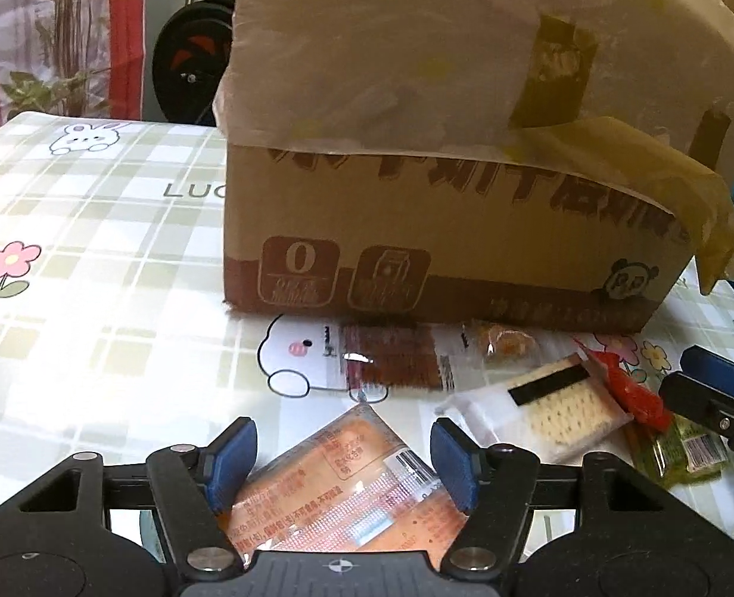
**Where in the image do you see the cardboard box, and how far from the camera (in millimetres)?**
x=459, y=253, 212 mm

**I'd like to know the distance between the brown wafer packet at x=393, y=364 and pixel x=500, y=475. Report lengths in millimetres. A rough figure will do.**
Roughly 140 mm.

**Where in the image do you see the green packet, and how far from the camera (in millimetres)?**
x=679, y=450, 202 mm

